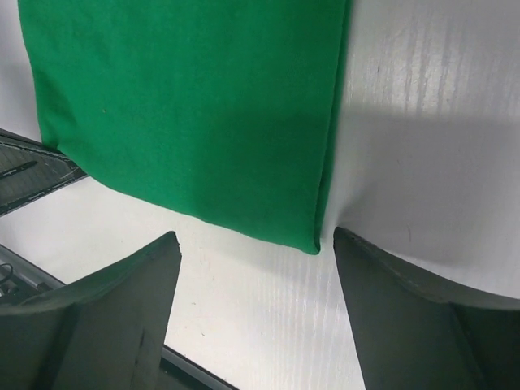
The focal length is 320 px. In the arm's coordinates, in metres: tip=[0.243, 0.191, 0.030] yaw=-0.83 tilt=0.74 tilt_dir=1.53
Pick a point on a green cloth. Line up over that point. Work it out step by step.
Green cloth: at (193, 105)
Spot straight below the gripper: (274, 225)
Gap right in the picture ≈ -0.047 m
Gap up in the picture ≈ 0.057 m
Picture right, in the arm's axes = (cos(yaw), sin(yaw)) = (cos(-0.83), sin(-0.83)) = (0.675, -0.738)
Picture up, in the arm's axes = (-sin(yaw), cos(yaw)) = (0.738, 0.675)
Move = gap right * picture right + gap up * picture up = -0.047 * (0.675, -0.738) + 0.057 * (0.738, 0.675) = (0.010, 0.073) m
New position = tip + move = (0.243, 0.191) + (0.010, 0.073) = (0.253, 0.264) m
Length of the move = sqrt(0.010^2 + 0.073^2) = 0.074 m
Lined up before moving (within 0.02 m)? 0.074 >= 0.02, so no
